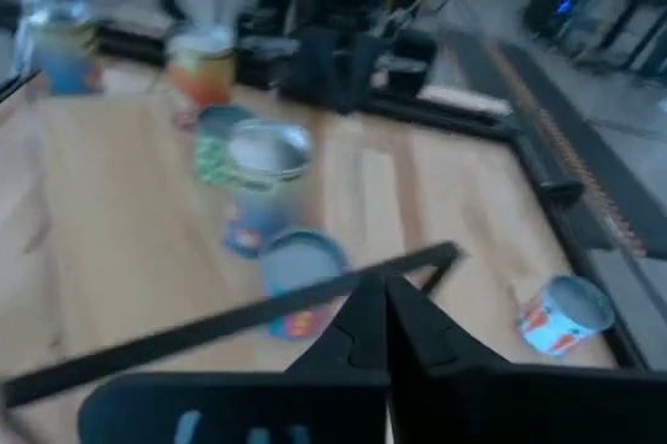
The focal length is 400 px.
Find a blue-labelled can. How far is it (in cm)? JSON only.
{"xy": [267, 148], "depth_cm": 29.5}
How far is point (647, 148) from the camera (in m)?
3.005
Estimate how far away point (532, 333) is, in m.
0.405
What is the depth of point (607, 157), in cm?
275.4
